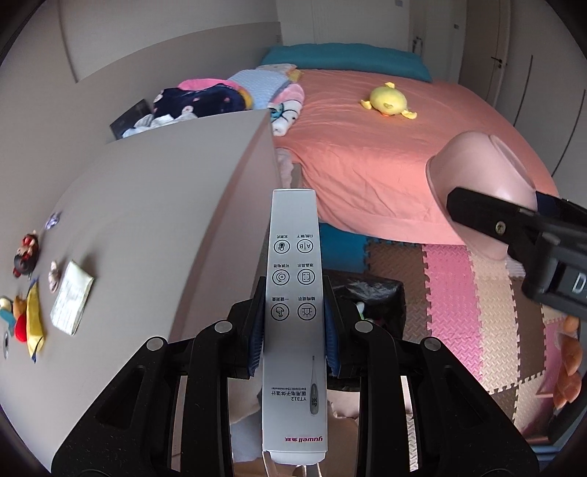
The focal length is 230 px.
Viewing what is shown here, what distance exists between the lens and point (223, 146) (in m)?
0.283

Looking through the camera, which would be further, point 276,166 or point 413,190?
point 413,190

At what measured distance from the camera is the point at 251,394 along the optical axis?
1.991 feet

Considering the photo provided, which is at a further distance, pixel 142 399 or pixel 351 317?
pixel 351 317

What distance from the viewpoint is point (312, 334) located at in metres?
0.089

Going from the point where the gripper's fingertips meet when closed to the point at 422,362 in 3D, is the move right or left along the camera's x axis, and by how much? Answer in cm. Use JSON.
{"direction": "right", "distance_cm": 4.2}

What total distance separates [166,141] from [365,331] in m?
0.409

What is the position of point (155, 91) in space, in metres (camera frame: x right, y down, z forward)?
(-0.482, -0.497, 0.554)

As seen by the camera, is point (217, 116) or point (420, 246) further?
point (420, 246)

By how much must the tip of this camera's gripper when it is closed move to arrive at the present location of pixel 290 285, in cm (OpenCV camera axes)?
(-0.2, -1.2, -2.8)

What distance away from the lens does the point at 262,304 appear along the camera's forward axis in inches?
3.76

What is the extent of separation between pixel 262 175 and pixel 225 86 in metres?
0.409

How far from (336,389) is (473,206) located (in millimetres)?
608

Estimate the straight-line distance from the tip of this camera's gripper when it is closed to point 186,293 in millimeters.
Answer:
97

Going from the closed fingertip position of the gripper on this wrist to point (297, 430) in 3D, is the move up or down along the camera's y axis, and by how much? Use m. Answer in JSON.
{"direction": "down", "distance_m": 0.045}

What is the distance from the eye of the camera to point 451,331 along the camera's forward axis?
28.53 inches

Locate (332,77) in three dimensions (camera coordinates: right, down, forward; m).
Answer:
(0.254, -1.071, 1.255)

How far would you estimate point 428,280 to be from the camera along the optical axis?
0.874 metres

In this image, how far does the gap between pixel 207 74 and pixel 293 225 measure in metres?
1.126

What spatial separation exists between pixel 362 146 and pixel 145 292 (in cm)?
76.0

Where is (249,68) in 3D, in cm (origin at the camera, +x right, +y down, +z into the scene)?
(-32.3, -118.7, 126.9)

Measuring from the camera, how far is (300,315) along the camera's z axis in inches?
3.69

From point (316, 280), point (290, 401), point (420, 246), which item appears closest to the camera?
point (290, 401)

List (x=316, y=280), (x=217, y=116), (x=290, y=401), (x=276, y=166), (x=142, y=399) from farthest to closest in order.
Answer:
(x=276, y=166) → (x=217, y=116) → (x=316, y=280) → (x=290, y=401) → (x=142, y=399)

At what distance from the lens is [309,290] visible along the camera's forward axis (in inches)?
3.93

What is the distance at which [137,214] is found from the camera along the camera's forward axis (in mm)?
224

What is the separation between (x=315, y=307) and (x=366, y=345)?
3.2 cm
